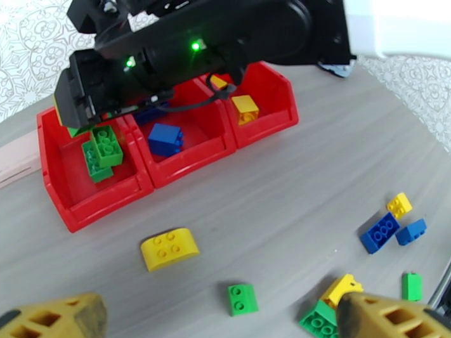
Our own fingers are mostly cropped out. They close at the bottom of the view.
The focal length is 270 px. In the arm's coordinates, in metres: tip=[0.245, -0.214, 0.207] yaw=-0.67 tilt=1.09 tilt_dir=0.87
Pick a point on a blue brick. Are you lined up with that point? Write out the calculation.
Blue brick: at (385, 227)
Spot straight below the gripper: (204, 335)
Error right in the image ≈ 0.250 m
Error up in the image ≈ 0.115 m
Image right, in the arm's axes = (cos(yaw), sin(yaw)) = (cos(-0.67), sin(-0.67)) = (0.784, -0.621)
Image up, in the arm's axes = (-sin(yaw), cos(yaw)) = (0.621, 0.784)
Move = error right × image right + error up × image up = 0.250 × (0.784, -0.621) + 0.115 × (0.621, 0.784) = (0.267, -0.065) m
Goal = tip + move = (0.245, -0.214) + (0.267, -0.065) = (0.512, -0.279) m
Length of the move = √(0.267² + (-0.065)²) = 0.275 m
Lined up (within 0.02 m)? 0.275 ≥ 0.02, so no
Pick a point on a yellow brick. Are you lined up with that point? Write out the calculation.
Yellow brick: at (345, 284)
Spot straight below the gripper: (204, 335)
Error right in the image ≈ 0.157 m
Error up in the image ≈ 0.043 m
Image right, in the arm's axes = (cos(yaw), sin(yaw)) = (cos(-0.67), sin(-0.67)) = (0.784, -0.621)
Image up, in the arm's axes = (-sin(yaw), cos(yaw)) = (0.621, 0.784)
Move = error right × image right + error up × image up = 0.157 × (0.784, -0.621) + 0.043 × (0.621, 0.784) = (0.150, -0.064) m
Goal = tip + move = (0.245, -0.214) + (0.150, -0.064) = (0.395, -0.278) m
Length of the move = √(0.150² + (-0.064)²) = 0.163 m
Lined up (within 0.02 m)? 0.163 ≥ 0.02, so no
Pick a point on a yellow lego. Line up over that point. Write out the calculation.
Yellow lego: at (172, 247)
Spot straight below the gripper: (204, 335)
Error right in the image ≈ -0.036 m
Error up in the image ≈ 0.097 m
Image right, in the arm's axes = (cos(yaw), sin(yaw)) = (cos(-0.67), sin(-0.67)) = (0.784, -0.621)
Image up, in the arm's axes = (-sin(yaw), cos(yaw)) = (0.621, 0.784)
Move = error right × image right + error up × image up = -0.036 × (0.784, -0.621) + 0.097 × (0.621, 0.784) = (0.032, 0.098) m
Goal = tip + move = (0.245, -0.214) + (0.032, 0.098) = (0.277, -0.116) m
Length of the move = √(0.032² + 0.098²) = 0.103 m
Already lined up (within 0.02 m)? 0.103 ≥ 0.02, so no
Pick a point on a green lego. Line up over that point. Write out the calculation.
Green lego: at (318, 321)
Spot straight below the gripper: (204, 335)
Error right in the image ≈ 0.124 m
Error up in the image ≈ 0.006 m
Image right, in the arm's axes = (cos(yaw), sin(yaw)) = (cos(-0.67), sin(-0.67)) = (0.784, -0.621)
Image up, in the arm's axes = (-sin(yaw), cos(yaw)) = (0.621, 0.784)
Move = error right × image right + error up × image up = 0.124 × (0.784, -0.621) + 0.006 × (0.621, 0.784) = (0.101, -0.072) m
Goal = tip + move = (0.245, -0.214) + (0.101, -0.072) = (0.346, -0.286) m
Length of the move = √(0.101² + (-0.072)²) = 0.124 m
Already lined up (within 0.02 m)? 0.124 ≥ 0.02, so no
